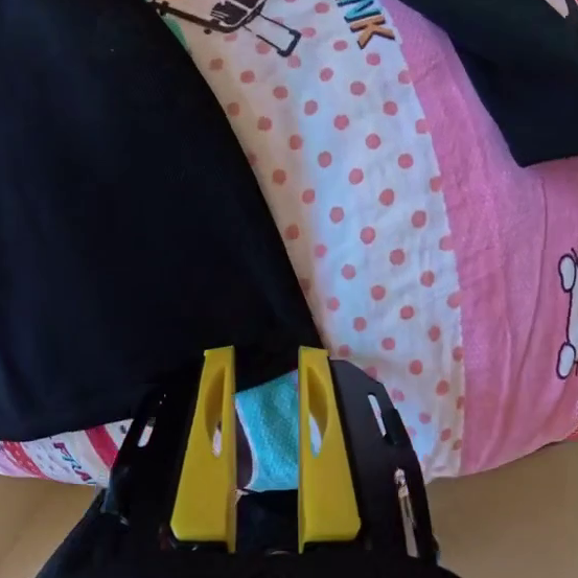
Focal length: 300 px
Comparing pixel 412,368 and pixel 41,409, the more distant object is pixel 41,409.
From the lens, pixel 117,154 is about 14.7 centimeters away.
The camera sees pixel 128,221 at a depth of 15.3 centimeters.
The distance of pixel 37,322 from pixel 412,368 is about 24.6 centimeters.
Pixel 286,344 is at a depth of 15.8 centimeters.
